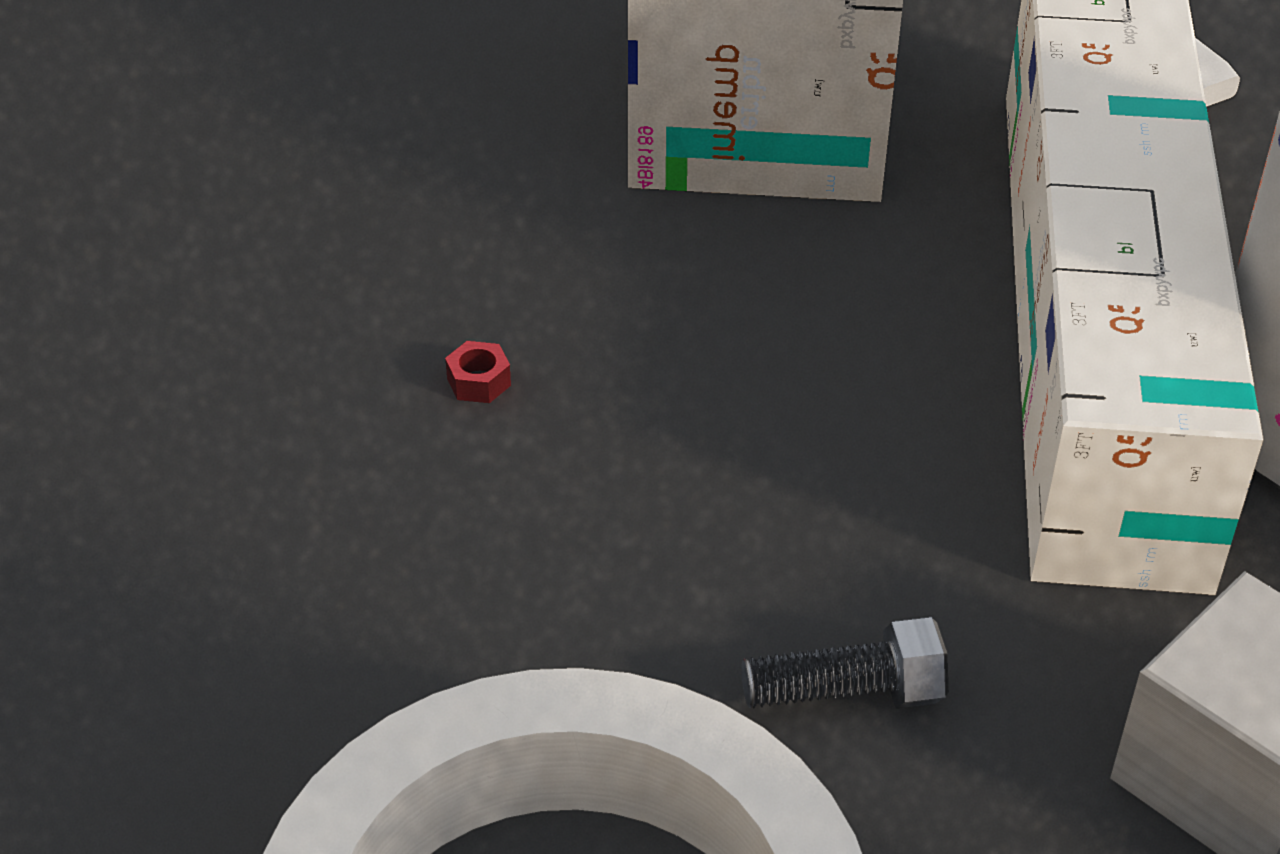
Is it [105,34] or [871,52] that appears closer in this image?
[871,52]

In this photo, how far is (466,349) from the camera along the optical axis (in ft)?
1.516

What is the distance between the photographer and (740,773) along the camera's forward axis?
0.358 m

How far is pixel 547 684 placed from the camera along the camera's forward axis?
0.372m

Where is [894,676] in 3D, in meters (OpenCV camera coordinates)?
(0.049, 0.048, 0.392)

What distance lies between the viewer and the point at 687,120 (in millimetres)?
498

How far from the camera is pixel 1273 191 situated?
40.8cm

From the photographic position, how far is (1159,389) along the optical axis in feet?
1.299

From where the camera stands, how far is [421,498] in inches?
17.25

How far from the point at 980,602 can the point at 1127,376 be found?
5.6 cm

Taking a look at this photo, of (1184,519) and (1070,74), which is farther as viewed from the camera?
(1070,74)

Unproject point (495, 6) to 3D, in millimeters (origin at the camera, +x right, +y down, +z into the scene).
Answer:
(-41, -118, 574)

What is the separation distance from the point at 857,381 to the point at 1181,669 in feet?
0.409

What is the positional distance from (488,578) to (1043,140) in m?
0.158

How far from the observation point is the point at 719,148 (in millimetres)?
503

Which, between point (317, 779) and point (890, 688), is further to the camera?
point (890, 688)

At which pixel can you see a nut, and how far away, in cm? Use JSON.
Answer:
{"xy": [478, 361], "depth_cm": 46.5}

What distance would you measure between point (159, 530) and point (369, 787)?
4.01 inches
